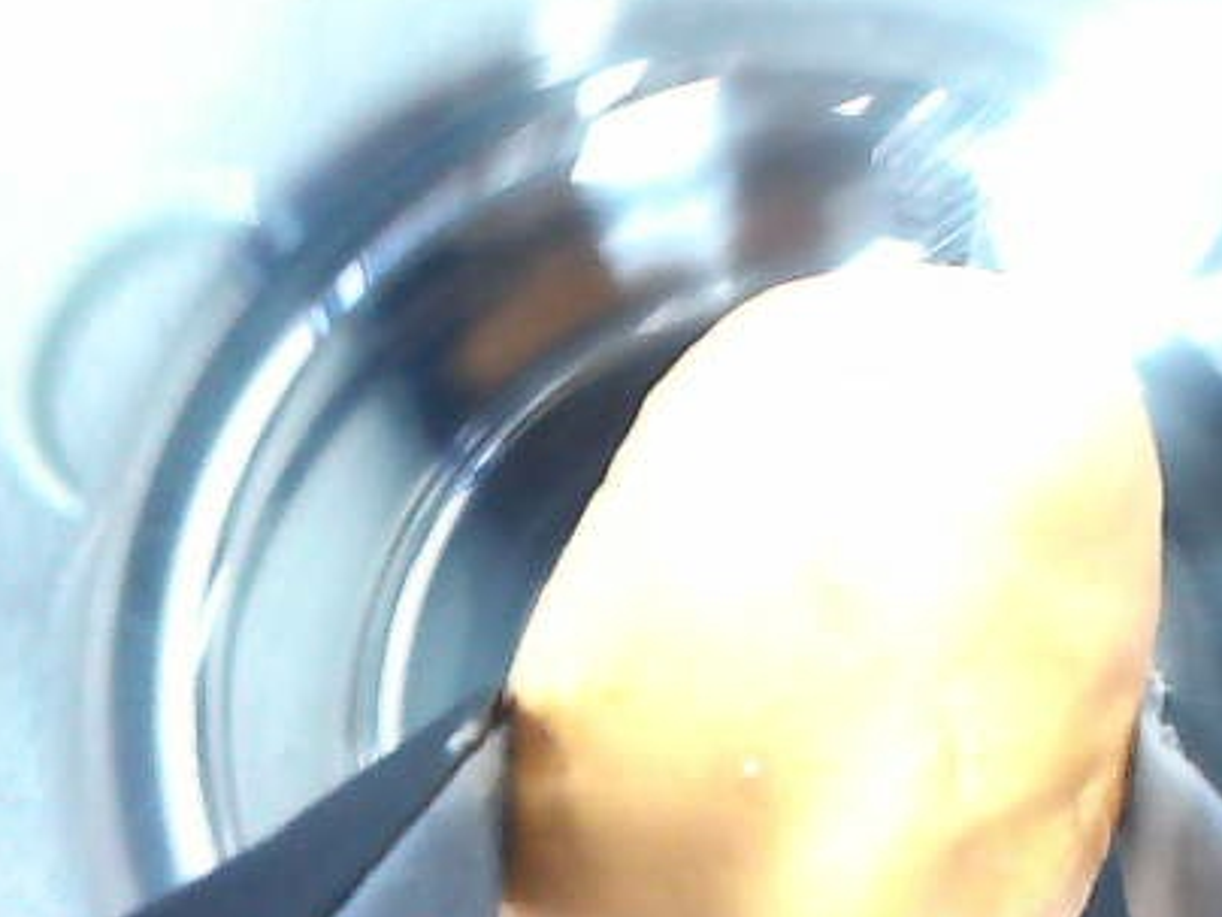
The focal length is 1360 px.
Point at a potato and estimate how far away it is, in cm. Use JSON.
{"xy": [830, 676], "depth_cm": 10.7}
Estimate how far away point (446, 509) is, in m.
0.31
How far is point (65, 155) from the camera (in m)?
0.42
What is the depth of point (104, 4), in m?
0.44
